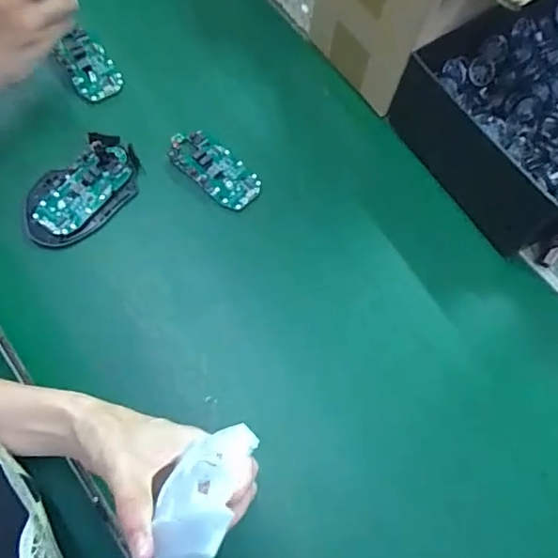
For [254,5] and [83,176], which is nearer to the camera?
[83,176]

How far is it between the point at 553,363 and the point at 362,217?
221 mm

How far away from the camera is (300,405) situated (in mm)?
565

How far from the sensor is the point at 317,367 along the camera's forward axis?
559 millimetres

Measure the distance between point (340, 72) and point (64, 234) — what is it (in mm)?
308

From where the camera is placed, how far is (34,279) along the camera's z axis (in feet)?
1.75

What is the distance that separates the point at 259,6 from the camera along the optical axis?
1.851ft

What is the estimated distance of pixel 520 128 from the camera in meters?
0.48

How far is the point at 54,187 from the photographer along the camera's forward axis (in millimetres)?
463

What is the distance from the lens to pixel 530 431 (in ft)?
1.62

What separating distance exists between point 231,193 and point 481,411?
1.053 ft

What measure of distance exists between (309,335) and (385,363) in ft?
0.28

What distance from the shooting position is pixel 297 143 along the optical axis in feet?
1.73

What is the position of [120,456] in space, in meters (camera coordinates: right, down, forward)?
(-0.091, 0.102, 0.302)

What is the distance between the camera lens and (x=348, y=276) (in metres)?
0.53

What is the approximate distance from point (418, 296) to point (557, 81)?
238mm

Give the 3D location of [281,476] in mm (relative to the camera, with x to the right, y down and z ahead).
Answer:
(3, 212, 560)

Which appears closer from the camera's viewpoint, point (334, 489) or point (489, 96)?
point (489, 96)

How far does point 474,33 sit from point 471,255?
7.87 inches

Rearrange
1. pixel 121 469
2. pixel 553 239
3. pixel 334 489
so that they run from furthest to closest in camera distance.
pixel 334 489 → pixel 553 239 → pixel 121 469

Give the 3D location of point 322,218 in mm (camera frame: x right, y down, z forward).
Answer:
(42, -59, 507)

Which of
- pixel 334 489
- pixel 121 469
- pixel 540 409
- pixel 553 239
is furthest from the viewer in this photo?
pixel 334 489

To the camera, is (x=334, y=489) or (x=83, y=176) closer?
(x=83, y=176)
